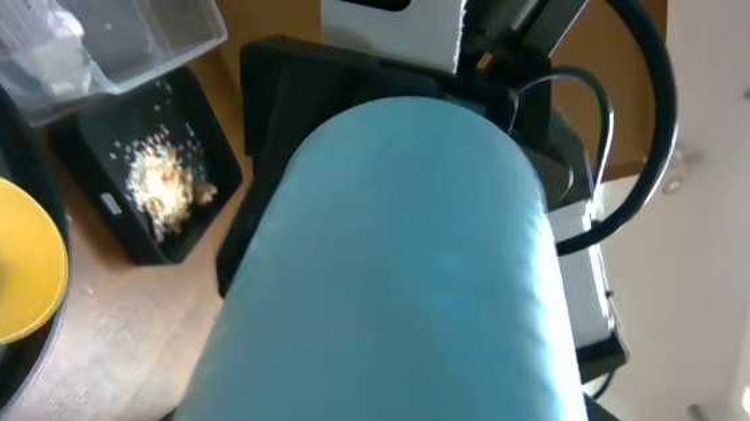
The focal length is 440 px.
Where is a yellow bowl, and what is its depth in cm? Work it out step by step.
Pixel: (11, 245)
Edges: (14, 185), (14, 340)
Apparent size = 340 - 185 = 155 px
Real size ≈ 11.3 cm
Depth = focal length × real size / apparent size = 440 × 11.3 / 155 = 32.1 cm
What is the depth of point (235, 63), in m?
0.825
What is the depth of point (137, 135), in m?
0.531
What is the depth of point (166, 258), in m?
0.476
